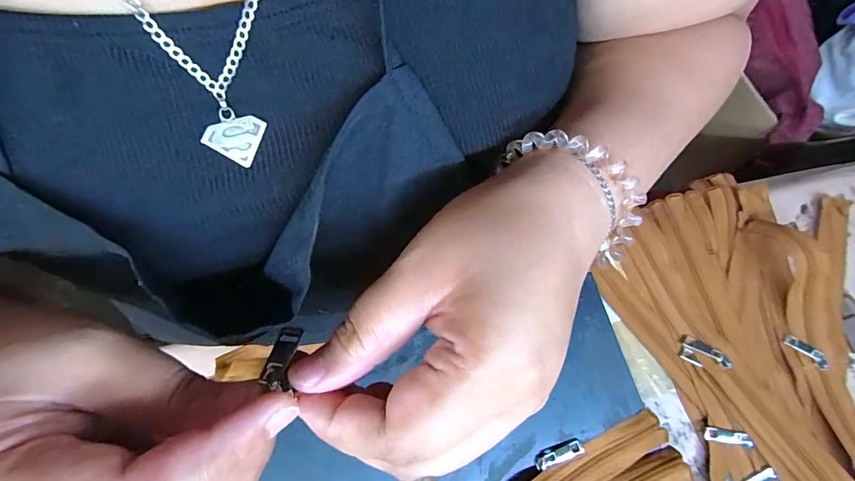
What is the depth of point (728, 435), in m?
0.346
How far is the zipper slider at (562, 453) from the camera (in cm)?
33.4
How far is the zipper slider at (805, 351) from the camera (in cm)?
37.0
